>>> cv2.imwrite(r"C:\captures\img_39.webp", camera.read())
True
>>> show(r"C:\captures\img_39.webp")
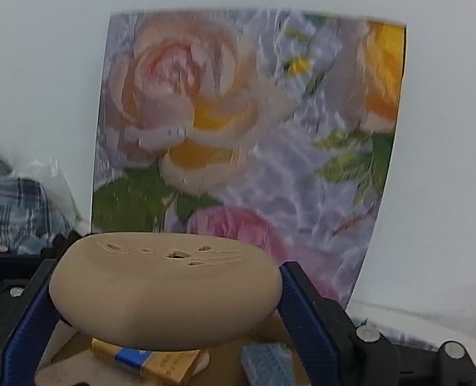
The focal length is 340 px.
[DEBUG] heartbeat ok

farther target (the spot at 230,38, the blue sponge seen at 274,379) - the spot at 230,38
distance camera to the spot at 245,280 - 9.6 centimetres
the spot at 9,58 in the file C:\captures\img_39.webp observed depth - 38.4 centimetres
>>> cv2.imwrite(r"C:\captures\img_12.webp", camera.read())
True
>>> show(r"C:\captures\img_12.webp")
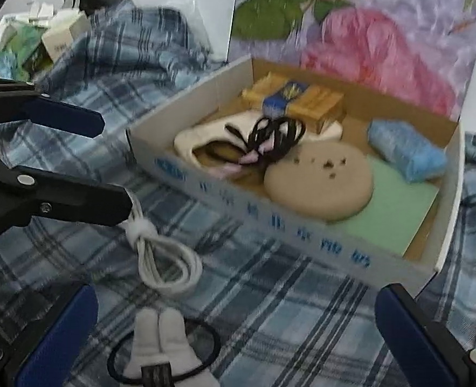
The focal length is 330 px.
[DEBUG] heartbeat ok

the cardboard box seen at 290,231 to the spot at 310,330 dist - 6.0 centimetres
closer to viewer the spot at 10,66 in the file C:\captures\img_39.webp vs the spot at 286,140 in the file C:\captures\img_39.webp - the spot at 286,140 in the file C:\captures\img_39.webp
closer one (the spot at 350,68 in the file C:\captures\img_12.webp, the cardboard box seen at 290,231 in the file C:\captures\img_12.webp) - the cardboard box seen at 290,231 in the file C:\captures\img_12.webp
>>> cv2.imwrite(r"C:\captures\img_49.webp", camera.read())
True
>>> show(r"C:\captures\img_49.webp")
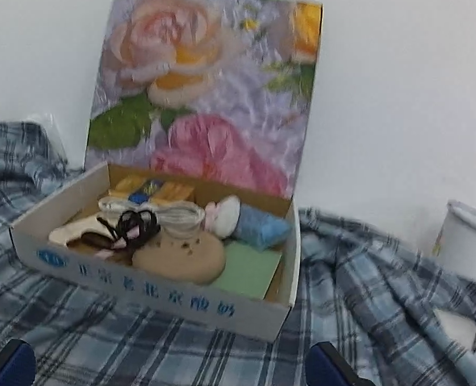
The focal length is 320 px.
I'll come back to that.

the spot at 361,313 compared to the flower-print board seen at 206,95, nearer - the spot at 361,313
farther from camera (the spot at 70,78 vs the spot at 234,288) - the spot at 70,78
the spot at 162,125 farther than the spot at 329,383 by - 31.7 centimetres
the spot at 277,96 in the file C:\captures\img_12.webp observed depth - 29.5 centimetres
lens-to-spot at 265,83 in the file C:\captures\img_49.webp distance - 37.5 centimetres
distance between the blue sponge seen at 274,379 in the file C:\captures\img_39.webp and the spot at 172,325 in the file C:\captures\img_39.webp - 18.8 centimetres
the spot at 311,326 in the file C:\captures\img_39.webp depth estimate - 8.8 centimetres
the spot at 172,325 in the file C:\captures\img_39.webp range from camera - 7.7 centimetres
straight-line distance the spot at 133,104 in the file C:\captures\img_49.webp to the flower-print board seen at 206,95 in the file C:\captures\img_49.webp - 10.1 centimetres
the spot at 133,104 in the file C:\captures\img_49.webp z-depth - 40.7 centimetres
